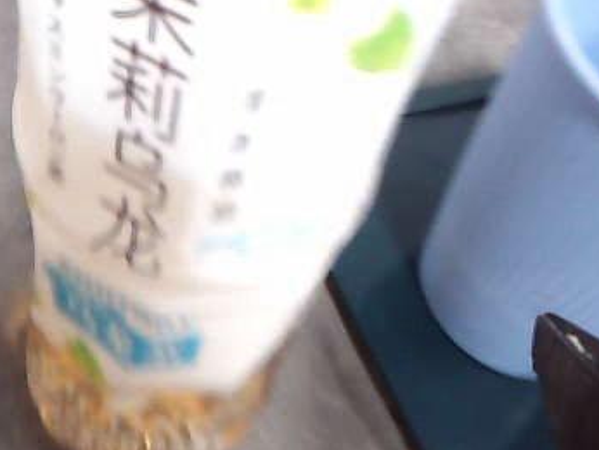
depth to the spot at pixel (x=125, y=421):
17 cm
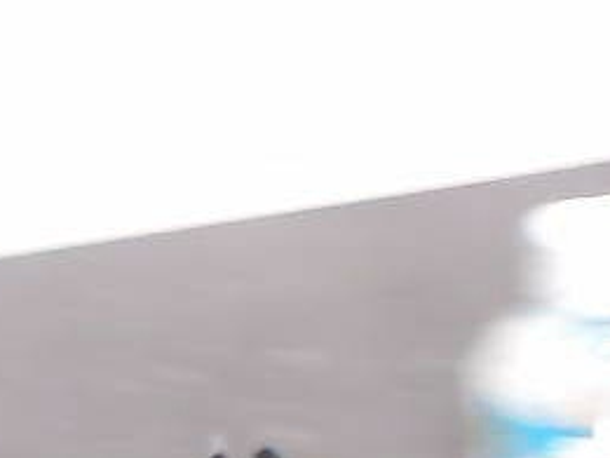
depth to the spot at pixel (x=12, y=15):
67 cm
